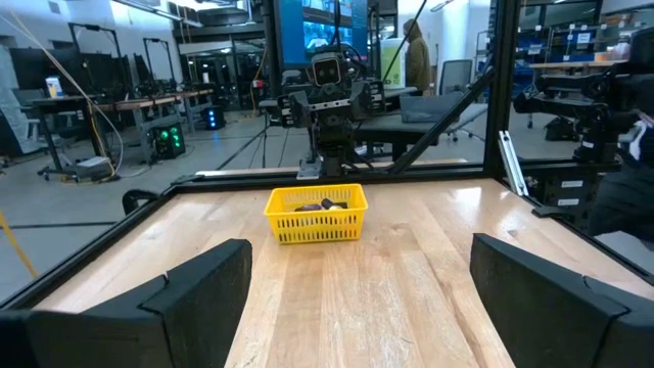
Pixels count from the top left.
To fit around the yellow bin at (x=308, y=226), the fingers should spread 14.0 cm.
